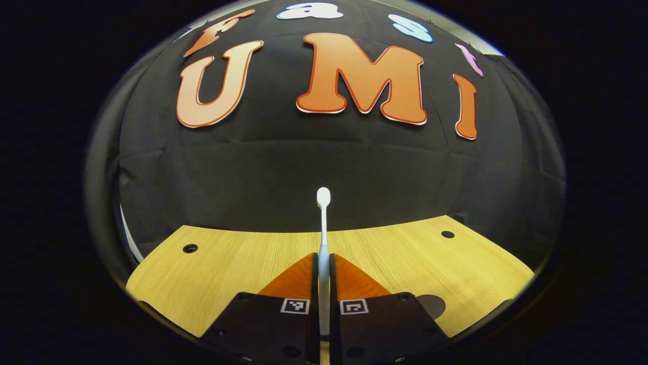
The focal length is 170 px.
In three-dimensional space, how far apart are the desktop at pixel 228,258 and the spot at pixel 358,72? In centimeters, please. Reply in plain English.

I'd say 65.7 cm.

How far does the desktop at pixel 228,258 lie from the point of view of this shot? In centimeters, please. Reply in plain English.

Around 34.0 cm.

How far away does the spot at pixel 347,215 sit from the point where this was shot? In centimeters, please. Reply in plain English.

It's about 47.0 cm away.

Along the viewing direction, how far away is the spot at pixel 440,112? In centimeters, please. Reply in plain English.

Roughly 37.6 cm from the viewpoint.

